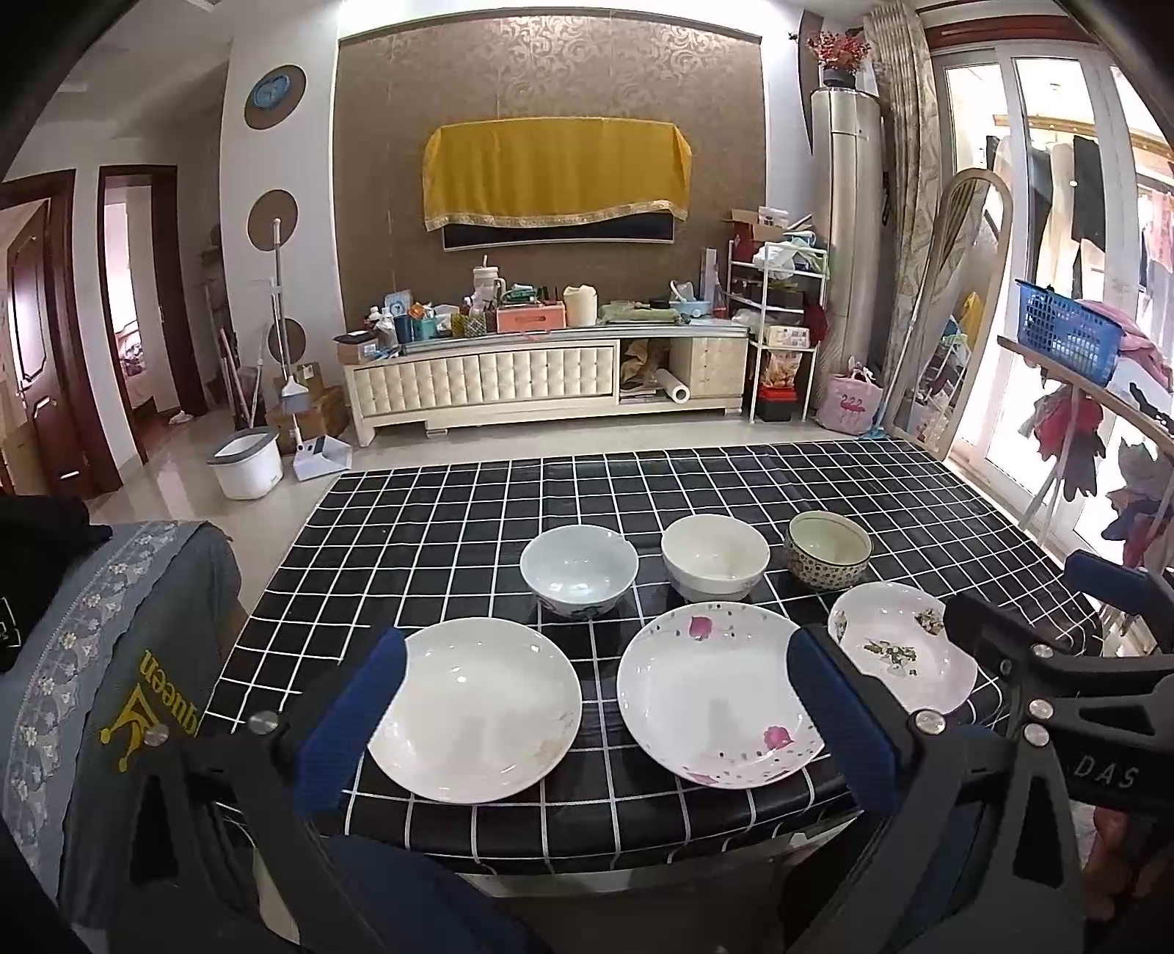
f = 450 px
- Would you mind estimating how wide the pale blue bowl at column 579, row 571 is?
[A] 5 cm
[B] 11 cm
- B
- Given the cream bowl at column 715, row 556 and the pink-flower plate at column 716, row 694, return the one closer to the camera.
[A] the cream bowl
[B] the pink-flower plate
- B
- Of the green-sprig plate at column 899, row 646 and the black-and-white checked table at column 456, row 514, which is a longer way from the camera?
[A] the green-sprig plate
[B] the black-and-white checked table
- B
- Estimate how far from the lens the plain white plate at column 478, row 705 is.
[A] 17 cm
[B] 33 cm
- B
